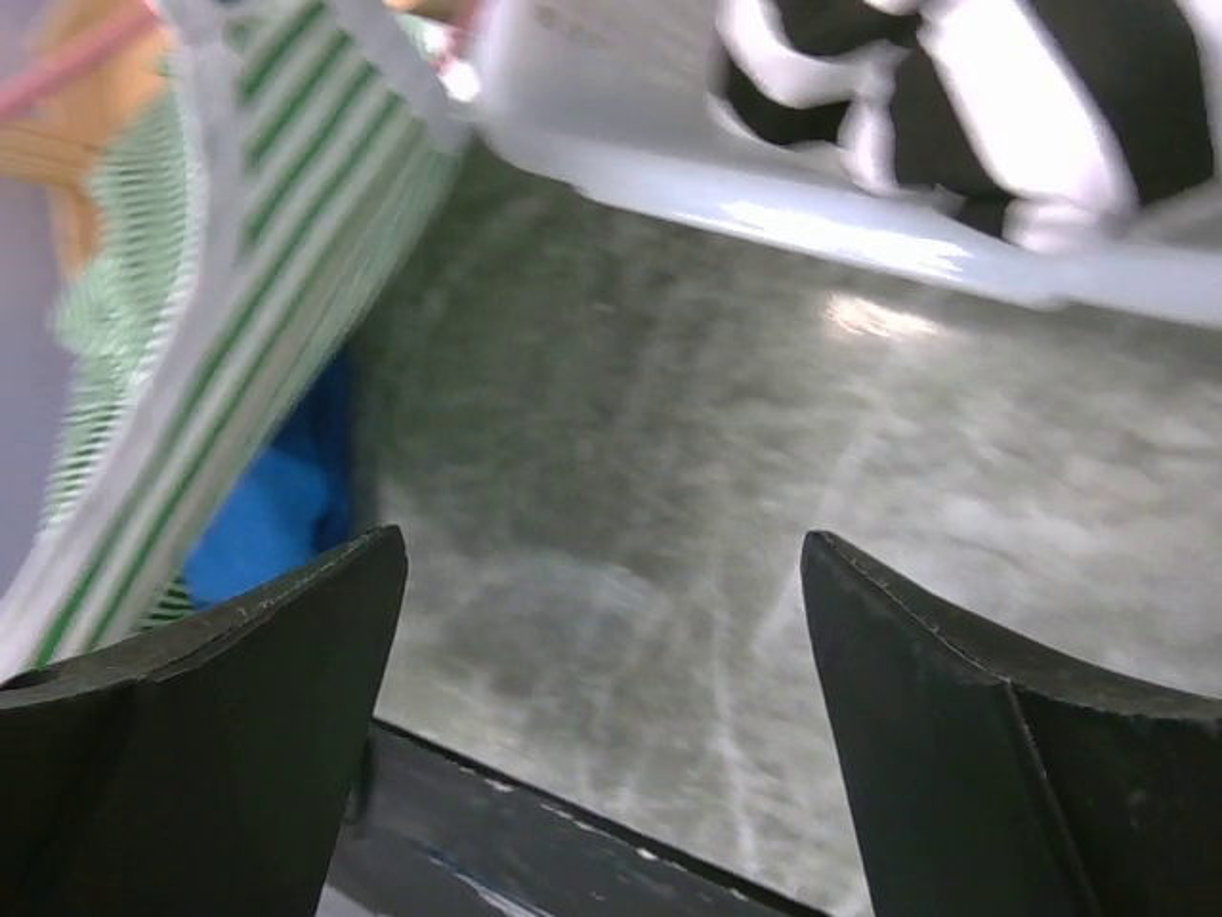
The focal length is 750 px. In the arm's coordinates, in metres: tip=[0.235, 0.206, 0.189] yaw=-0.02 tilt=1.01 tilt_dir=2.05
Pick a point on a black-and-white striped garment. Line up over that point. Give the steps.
Black-and-white striped garment: pixel (1062, 115)
Spot straight below the gripper: (893, 491)
Gap right in the picture ≈ 0.072 m
Gap up in the picture ≈ 0.084 m
Picture right, in the arm's axes = (cos(yaw), sin(yaw)) = (cos(-0.02), sin(-0.02)) = (1.000, -0.020)
Picture up, in the arm's axes = (-sin(yaw), cos(yaw)) = (0.020, 1.000)
Move = gap right × picture right + gap up × picture up = 0.072 × (1.000, -0.020) + 0.084 × (0.020, 1.000) = (0.074, 0.083) m
New position = tip + move = (0.235, 0.206) + (0.074, 0.083) = (0.309, 0.289) m
Distance to move = √(0.074² + 0.083²) = 0.111 m
Lined up already (within 0.02 m)? 0.111 ≥ 0.02, so no
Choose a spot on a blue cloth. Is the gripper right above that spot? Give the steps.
Blue cloth: pixel (287, 514)
Spot straight below the gripper: (893, 491)
Gap right in the picture ≈ -0.362 m
Gap up in the picture ≈ -0.030 m
Picture right, in the arm's axes = (cos(yaw), sin(yaw)) = (cos(-0.02), sin(-0.02)) = (1.000, -0.020)
Picture up, in the arm's axes = (-sin(yaw), cos(yaw)) = (0.020, 1.000)
Move = gap right × picture right + gap up × picture up = -0.362 × (1.000, -0.020) + (-0.030) × (0.020, 1.000) = (-0.363, -0.023) m
New position = tip + move = (0.235, 0.206) + (-0.363, -0.023) = (-0.128, 0.183) m
Distance to move = √((-0.363)² + (-0.023)²) = 0.364 m
Lined up (within 0.02 m)? 0.364 ≥ 0.02, so no
